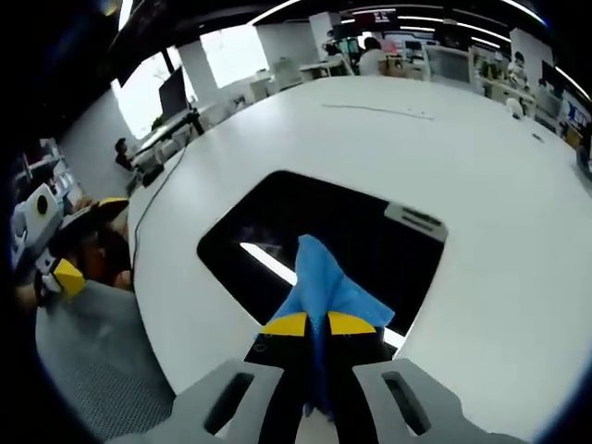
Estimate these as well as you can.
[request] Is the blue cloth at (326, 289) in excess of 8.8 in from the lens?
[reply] no
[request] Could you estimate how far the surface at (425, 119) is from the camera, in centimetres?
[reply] Estimated at 30.4 cm.
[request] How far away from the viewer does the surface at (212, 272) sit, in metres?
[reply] Around 0.176 m.
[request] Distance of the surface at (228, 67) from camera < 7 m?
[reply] yes
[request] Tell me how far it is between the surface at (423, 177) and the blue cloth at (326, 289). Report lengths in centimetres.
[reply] ~17.9 cm
